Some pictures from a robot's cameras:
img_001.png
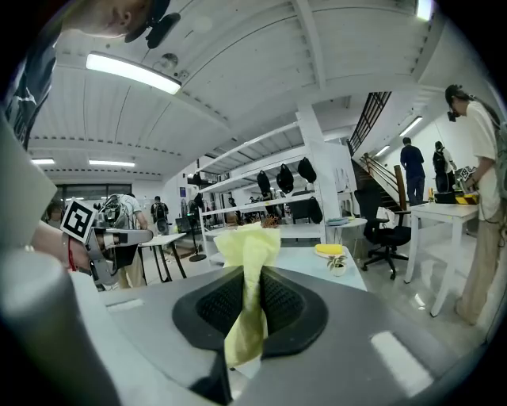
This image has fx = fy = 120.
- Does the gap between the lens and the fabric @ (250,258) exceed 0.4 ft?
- No
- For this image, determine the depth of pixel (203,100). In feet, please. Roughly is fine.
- About 5 ft
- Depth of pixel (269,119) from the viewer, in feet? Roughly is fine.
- About 7 ft
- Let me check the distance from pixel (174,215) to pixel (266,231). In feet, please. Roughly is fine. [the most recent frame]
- About 17 ft
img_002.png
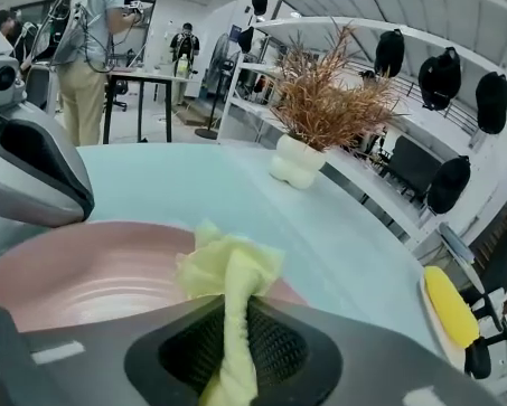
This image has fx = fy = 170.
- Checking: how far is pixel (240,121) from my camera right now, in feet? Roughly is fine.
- About 8 ft
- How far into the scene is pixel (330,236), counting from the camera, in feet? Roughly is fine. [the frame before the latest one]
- About 4 ft
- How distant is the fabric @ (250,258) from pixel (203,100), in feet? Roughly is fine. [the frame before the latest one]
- About 8 ft
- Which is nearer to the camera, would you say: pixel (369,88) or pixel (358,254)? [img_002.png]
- Pixel (369,88)
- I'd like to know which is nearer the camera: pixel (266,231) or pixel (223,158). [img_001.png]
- Pixel (266,231)
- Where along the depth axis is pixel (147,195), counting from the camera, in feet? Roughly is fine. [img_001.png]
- About 12 ft
